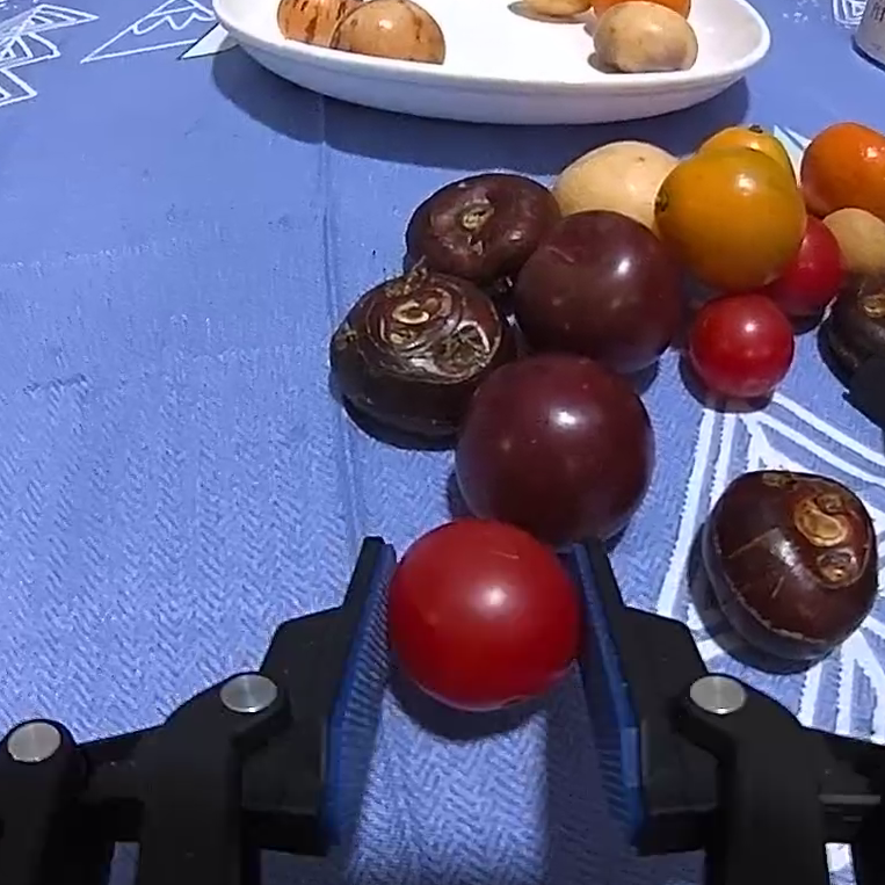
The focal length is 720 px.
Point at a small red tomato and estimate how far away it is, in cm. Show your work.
Pixel: (738, 335)
Edge pixels: (741, 294), (741, 398)
Size in the image = 398 − 294 = 104 px
Actual size ≈ 2.6 cm
Distance = focal length × actual size ÷ size in the image = 720 × 2.6 ÷ 104 = 18.0 cm
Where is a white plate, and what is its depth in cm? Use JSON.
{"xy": [474, 88], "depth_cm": 21.3}
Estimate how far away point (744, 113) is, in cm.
29.2
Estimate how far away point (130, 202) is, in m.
0.218
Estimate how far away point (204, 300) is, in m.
0.187
